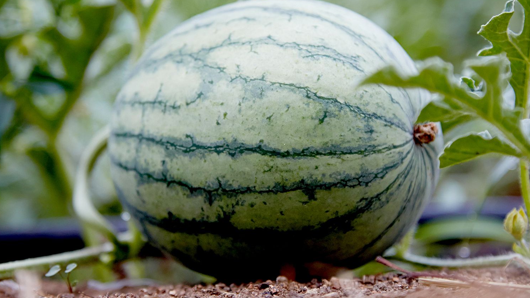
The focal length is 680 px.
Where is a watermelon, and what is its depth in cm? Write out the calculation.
Pixel: (272, 141)
Endpoints: (110, 138), (441, 143)
Size in the image = √((441 - 110)² + (143 - 138)²) = 331 px
True size ≈ 24.3 cm
Depth = focal length · true size / size in the image = 680 · 24.3 / 331 = 49.9 cm
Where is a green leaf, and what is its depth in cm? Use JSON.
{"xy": [470, 100], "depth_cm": 40.8}
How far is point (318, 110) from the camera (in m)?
0.477
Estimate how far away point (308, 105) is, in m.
0.478
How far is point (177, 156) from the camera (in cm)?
50.1
